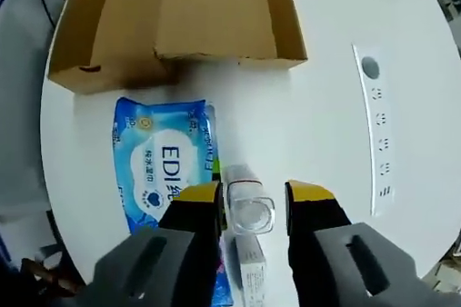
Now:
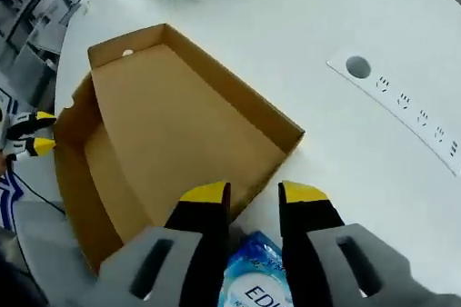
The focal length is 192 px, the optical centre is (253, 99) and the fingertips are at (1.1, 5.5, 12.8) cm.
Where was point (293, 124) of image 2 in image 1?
[304, 48]
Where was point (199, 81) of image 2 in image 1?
out of view
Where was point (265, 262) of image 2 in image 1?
[201, 128]
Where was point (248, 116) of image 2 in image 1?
[275, 23]
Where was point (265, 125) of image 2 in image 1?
[283, 36]
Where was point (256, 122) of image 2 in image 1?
[276, 29]
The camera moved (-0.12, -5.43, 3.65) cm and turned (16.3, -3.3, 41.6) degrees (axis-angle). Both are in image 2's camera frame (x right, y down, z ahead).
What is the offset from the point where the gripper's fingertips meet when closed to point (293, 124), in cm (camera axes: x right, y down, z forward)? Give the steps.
Same point in image 1: (304, 48)
Lens distortion: too large to triangulate
Estimated depth ≈ 18.5 cm
Right of the camera = (x - centre x) × depth / focal length = (293 - 253) × 18.5 / 192 = 3.9 cm
Down from the camera = (y - centre y) × depth / focal length = (124 - 99) × 18.5 / 192 = 2.4 cm
From the fingertips = (right, down, depth) - fingertips = (3.9, 2.4, 18.5) - (1.1, 5.5, 12.8) = (2.8, -3.1, 5.7) cm
Between the fingers? no
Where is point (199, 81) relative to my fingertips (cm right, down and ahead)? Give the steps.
Same point in image 1: out of view, so can't triangulate
Estimated depth ≈ 26.3 cm
Right of the camera ≈ -7.7 cm
Down from the camera ≈ -2.6 cm
From the fingertips = (right, down, depth) - fingertips = (-7.7, -2.6, 26.3) - (1.1, 5.5, 12.8) = (-8.8, -8.1, 13.5) cm
Between the fingers? no
